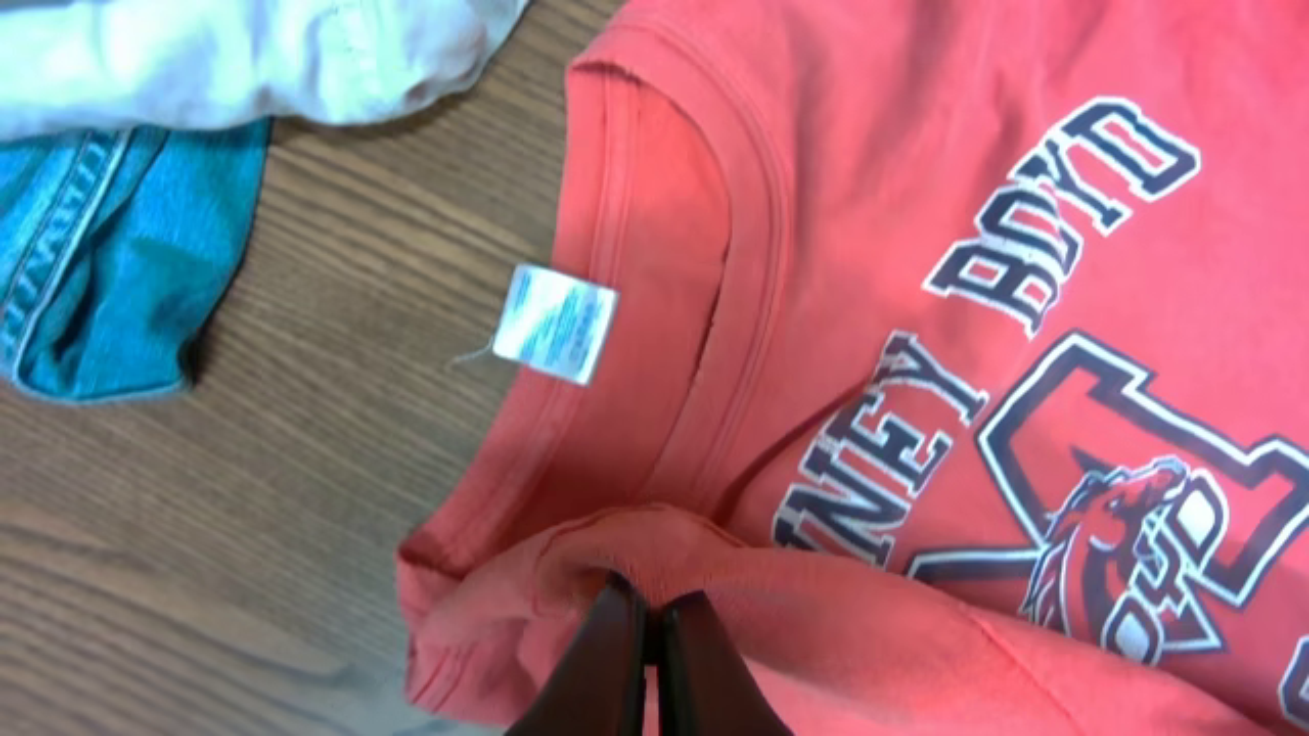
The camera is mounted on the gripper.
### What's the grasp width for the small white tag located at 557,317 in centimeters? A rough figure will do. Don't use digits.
four centimetres

